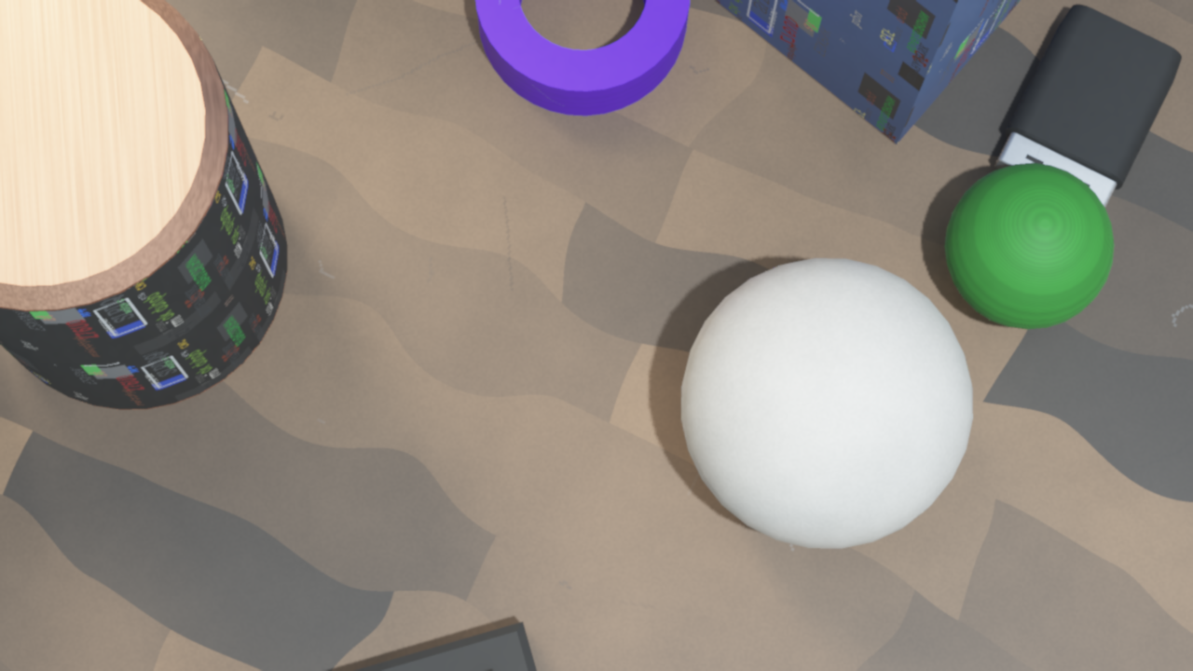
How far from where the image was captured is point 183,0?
1.973 feet

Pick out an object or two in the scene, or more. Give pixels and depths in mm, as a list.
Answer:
- ball (1029, 246): 548 mm

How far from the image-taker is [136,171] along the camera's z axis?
1.562 feet

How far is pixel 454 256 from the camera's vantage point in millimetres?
587

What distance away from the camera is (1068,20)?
23.28 inches

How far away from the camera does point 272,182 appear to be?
0.591m

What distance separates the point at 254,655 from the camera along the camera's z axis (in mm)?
564

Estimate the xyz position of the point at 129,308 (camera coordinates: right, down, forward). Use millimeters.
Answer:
(-96, -5, 488)

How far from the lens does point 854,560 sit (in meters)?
0.570

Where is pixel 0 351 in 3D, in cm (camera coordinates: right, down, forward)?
(-14.6, 0.4, 58.0)

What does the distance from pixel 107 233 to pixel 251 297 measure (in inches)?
3.00

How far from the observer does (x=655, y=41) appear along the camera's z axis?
1.901ft

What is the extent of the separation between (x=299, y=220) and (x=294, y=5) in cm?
5.7

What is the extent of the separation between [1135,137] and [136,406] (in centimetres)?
25.2

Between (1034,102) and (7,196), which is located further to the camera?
(1034,102)

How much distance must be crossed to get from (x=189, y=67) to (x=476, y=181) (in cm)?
12.3

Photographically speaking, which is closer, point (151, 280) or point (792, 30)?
point (151, 280)

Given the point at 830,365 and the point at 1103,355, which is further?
the point at 1103,355
